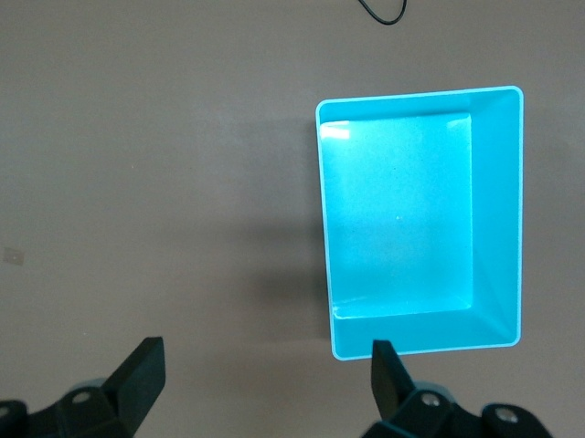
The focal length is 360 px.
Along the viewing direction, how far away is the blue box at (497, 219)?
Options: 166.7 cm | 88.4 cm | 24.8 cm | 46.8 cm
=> 46.8 cm
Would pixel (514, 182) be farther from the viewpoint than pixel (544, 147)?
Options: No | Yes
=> No
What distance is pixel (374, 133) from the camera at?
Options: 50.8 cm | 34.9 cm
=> 50.8 cm
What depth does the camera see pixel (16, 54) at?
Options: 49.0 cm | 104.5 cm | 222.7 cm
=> 49.0 cm
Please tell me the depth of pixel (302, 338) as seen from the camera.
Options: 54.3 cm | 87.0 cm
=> 54.3 cm
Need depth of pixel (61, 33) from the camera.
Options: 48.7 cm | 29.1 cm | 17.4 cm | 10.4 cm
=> 48.7 cm
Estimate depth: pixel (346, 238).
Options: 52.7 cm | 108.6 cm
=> 52.7 cm
